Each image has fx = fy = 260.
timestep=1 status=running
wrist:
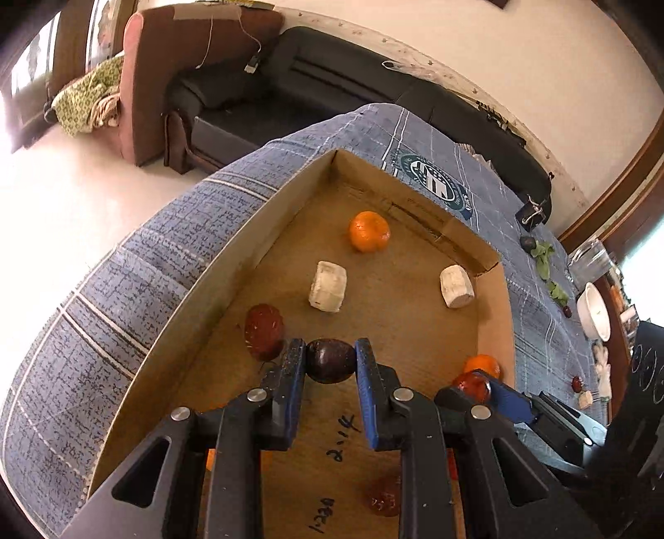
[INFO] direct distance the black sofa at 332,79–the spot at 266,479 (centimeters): 145.3
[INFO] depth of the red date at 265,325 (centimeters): 12.4
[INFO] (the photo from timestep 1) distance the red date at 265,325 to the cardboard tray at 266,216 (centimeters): 6.4
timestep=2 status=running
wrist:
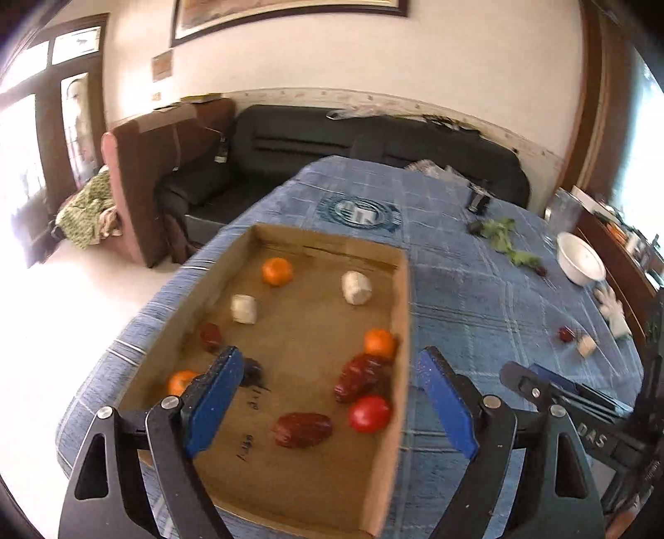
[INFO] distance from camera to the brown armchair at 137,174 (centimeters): 96.5
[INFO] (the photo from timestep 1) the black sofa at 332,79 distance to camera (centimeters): 101.5
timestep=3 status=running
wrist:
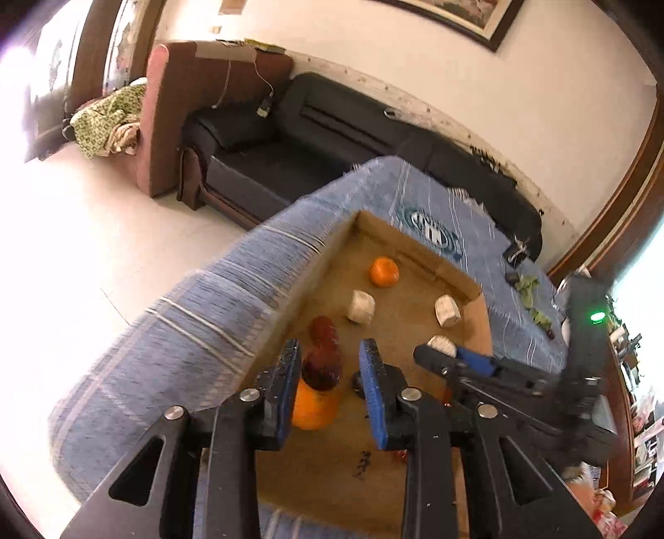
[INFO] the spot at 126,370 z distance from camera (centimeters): 11.8
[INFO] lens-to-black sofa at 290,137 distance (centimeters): 131.1
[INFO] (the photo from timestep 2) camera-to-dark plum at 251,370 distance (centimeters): 19.3
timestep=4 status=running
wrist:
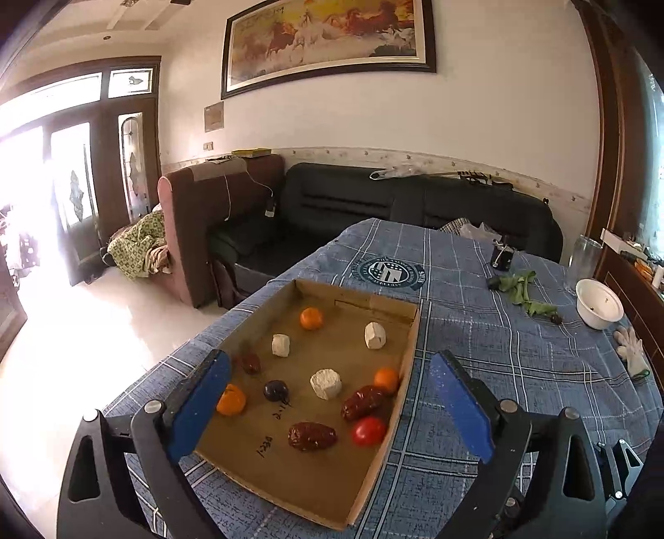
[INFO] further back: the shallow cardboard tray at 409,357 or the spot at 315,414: shallow cardboard tray at 409,357
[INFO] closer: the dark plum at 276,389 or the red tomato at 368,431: red tomato
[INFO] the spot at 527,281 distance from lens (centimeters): 47.3
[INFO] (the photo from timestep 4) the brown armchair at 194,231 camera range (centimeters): 133.9
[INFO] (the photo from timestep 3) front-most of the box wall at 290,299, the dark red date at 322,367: dark red date
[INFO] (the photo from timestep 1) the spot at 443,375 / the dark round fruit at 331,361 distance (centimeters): 10.5
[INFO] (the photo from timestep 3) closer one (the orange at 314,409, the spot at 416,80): orange at 314,409
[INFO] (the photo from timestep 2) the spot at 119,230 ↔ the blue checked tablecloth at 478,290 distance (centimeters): 174.0
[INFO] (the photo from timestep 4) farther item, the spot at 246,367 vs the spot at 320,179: spot at 320,179
